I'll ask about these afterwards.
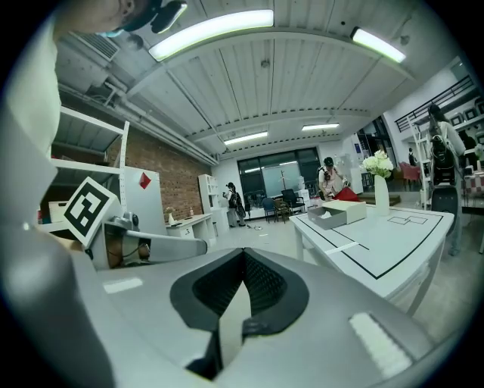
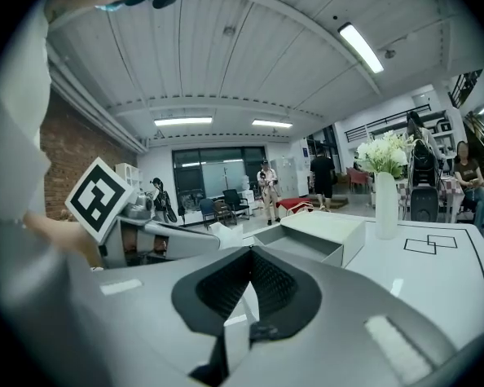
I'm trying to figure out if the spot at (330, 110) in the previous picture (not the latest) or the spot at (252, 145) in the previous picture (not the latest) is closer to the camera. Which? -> the spot at (330, 110) in the previous picture (not the latest)
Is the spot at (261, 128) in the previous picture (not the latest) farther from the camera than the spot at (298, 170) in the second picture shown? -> no
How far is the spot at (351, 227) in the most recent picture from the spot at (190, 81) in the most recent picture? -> 2.55 metres
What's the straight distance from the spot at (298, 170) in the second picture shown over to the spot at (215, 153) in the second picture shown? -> 3.08 metres
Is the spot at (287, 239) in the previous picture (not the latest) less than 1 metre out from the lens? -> no
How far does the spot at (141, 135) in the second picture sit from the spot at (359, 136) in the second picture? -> 6.73 metres
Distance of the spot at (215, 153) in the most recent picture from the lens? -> 4.02 metres
